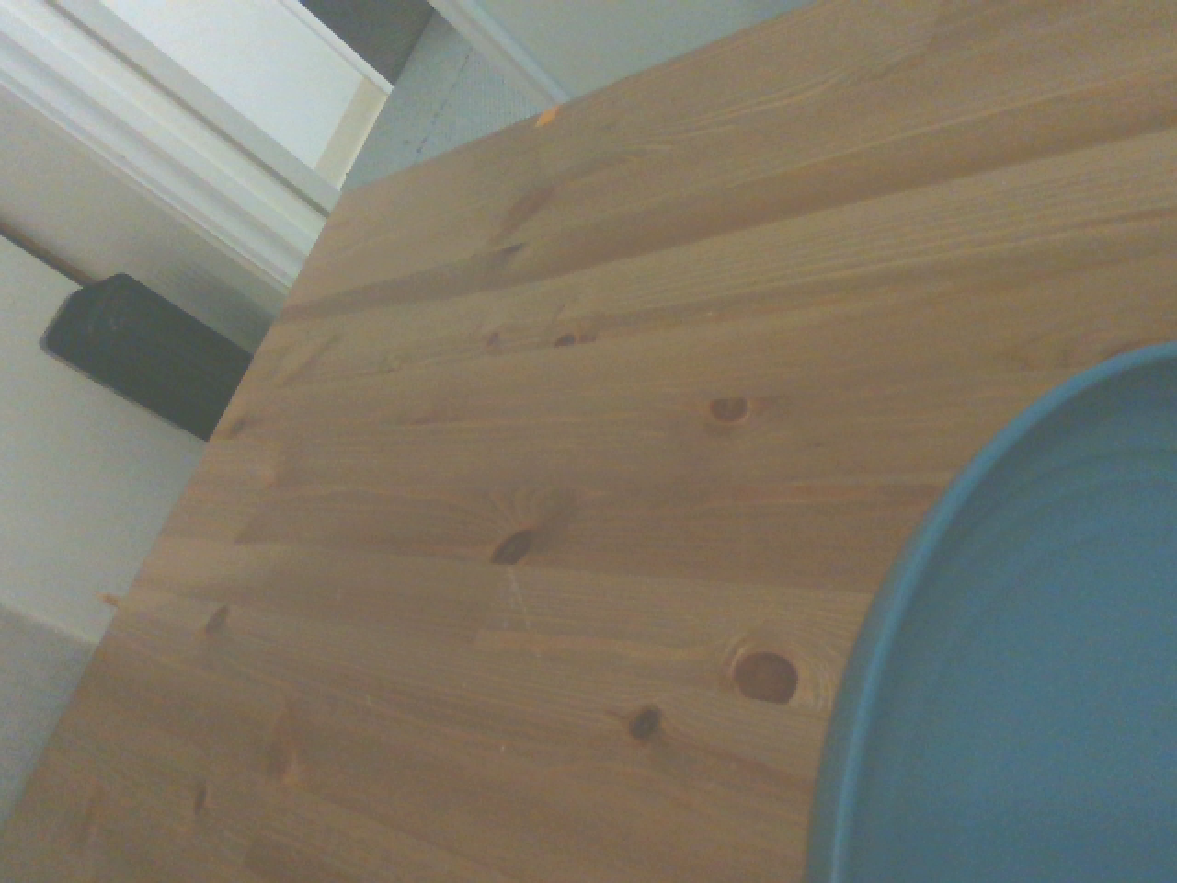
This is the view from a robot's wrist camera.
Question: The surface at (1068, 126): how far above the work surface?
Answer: 0.0 cm.

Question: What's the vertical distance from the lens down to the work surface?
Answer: 32.6 cm.

